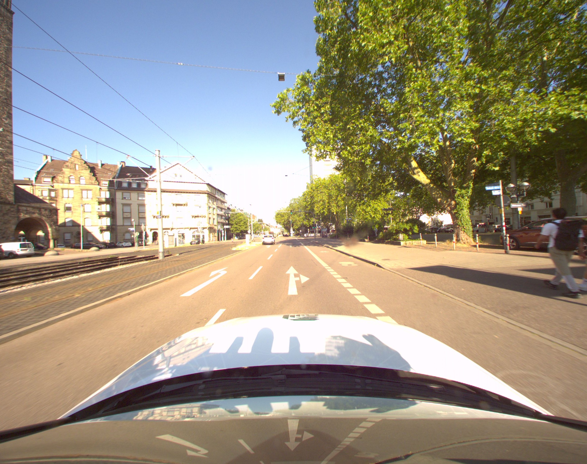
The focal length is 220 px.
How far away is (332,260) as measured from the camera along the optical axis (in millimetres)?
13158

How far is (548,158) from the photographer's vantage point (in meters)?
19.1

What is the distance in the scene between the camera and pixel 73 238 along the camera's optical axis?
55079mm

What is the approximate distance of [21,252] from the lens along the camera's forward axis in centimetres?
2520

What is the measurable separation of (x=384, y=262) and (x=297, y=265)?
4.27 meters

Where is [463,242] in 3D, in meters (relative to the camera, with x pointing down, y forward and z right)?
(0.81, 15.08, 11.35)

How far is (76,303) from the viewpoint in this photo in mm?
5141

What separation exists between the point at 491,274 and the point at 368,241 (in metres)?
20.7

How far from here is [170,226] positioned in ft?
211

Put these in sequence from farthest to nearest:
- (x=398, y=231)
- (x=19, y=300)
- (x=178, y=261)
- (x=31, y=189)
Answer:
1. (x=31, y=189)
2. (x=398, y=231)
3. (x=178, y=261)
4. (x=19, y=300)

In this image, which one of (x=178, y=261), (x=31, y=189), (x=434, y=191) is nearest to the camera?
(x=178, y=261)

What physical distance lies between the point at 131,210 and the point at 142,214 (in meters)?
2.57

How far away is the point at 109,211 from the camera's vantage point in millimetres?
58567

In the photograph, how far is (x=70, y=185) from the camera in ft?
181

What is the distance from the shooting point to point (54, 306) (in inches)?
197

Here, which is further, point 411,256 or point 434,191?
point 434,191

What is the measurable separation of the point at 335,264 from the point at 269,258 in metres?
5.19

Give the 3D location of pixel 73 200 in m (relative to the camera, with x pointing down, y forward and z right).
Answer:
(-7.55, 55.29, -56.52)

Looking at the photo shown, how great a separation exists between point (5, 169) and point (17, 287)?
35272 mm

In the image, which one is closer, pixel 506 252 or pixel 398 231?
pixel 506 252

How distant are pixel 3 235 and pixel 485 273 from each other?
158ft

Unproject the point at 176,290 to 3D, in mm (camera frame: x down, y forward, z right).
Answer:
(1695, 6285, -3467)

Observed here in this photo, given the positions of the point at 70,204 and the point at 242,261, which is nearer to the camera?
the point at 242,261
